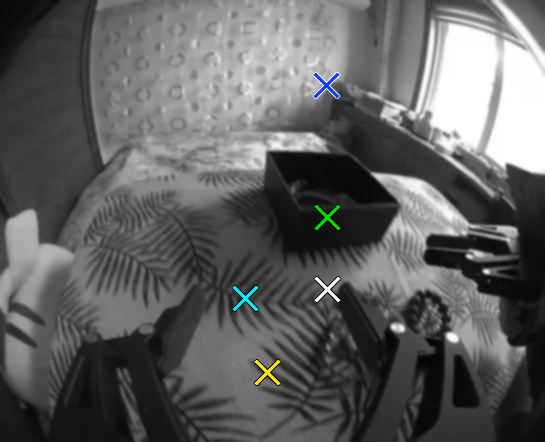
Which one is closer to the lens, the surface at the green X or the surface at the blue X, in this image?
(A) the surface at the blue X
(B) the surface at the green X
B
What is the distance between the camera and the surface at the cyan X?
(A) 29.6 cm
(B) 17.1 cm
B
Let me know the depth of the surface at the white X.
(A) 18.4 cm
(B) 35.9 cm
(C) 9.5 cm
A
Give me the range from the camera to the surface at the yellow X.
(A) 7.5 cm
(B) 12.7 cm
B
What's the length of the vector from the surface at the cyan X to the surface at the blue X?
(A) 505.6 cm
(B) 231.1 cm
B
